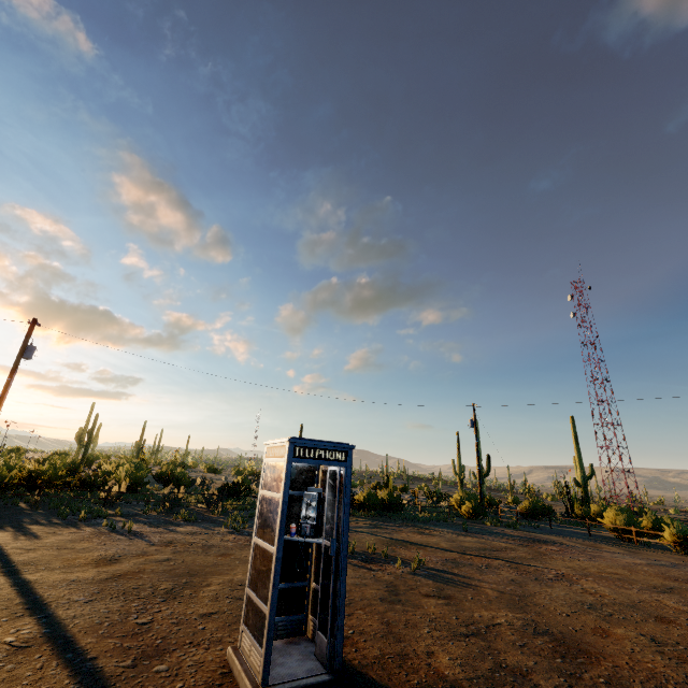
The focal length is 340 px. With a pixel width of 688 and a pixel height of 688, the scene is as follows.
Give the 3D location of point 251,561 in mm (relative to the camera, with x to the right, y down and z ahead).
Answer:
(-1268, 2969, 4691)

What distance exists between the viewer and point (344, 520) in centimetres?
458

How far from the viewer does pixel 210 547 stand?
1023 cm

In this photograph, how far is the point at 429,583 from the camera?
837 cm

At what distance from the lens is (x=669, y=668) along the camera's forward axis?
4.96 m

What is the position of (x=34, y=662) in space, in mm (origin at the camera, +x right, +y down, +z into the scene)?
(-3608, 3721, 4016)

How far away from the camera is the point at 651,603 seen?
7906mm

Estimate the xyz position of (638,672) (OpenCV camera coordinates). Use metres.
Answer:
(4.10, 4.58, 4.80)

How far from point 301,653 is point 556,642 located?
14.2 ft

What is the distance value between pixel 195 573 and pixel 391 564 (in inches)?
209

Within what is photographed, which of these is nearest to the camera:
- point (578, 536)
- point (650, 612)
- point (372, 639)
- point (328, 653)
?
point (328, 653)

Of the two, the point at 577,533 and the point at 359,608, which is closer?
the point at 359,608

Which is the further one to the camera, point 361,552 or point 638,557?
point 638,557

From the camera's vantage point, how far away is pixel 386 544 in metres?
12.9

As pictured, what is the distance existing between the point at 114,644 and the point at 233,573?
3.81 meters

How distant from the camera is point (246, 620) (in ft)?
14.4

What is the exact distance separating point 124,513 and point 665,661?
17.5 m

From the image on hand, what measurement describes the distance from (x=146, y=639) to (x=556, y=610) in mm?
7683

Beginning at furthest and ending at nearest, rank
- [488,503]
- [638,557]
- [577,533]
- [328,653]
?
[488,503] → [577,533] → [638,557] → [328,653]

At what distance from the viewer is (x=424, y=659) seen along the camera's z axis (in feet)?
15.5

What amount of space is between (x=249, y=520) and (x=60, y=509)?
725 centimetres

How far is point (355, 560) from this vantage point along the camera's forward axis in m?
10.1

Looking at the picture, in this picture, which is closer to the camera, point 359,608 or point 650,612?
point 359,608
